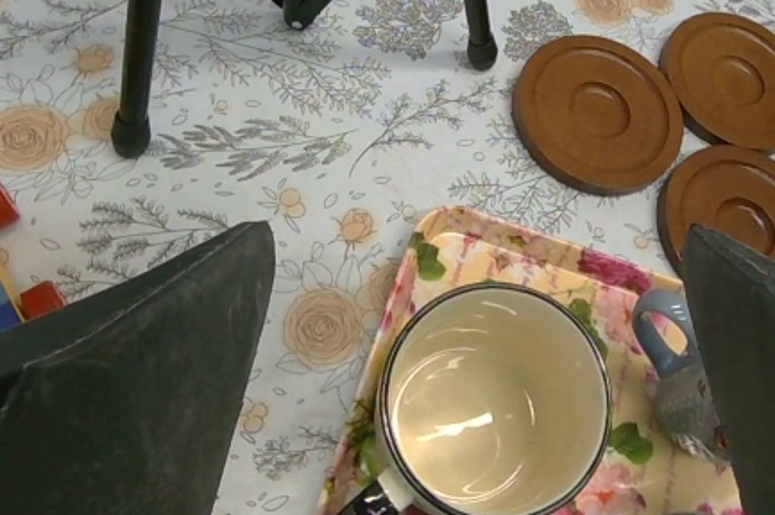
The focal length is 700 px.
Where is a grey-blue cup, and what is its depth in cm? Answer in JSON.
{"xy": [684, 401], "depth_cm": 32.0}
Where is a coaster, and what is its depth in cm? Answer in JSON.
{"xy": [596, 115], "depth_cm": 43.8}
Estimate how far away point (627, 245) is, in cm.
40.8
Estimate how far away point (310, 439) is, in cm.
32.5
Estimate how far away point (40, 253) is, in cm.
33.4
